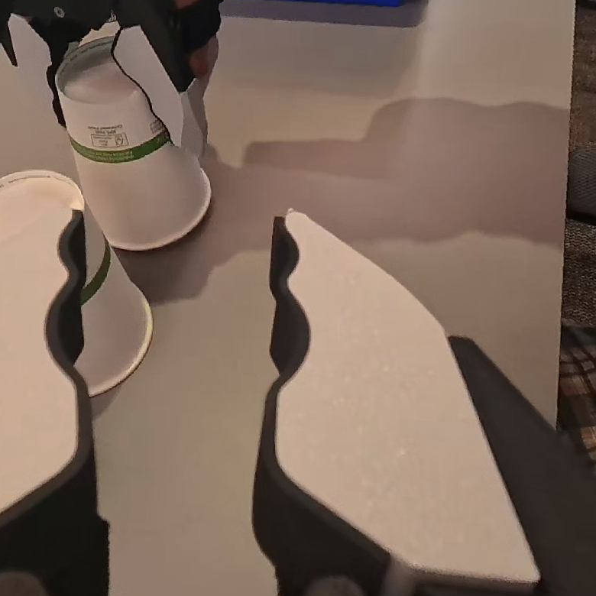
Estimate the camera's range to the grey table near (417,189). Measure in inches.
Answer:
About 17.0in.
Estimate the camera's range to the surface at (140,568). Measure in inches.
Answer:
About 11.6in.
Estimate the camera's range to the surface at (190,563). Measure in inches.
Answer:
About 11.7in.
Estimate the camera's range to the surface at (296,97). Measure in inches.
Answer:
About 19.0in.
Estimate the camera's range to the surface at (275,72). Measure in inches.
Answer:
About 19.7in.
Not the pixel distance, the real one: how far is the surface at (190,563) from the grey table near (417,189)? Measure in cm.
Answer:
About 27.4cm.
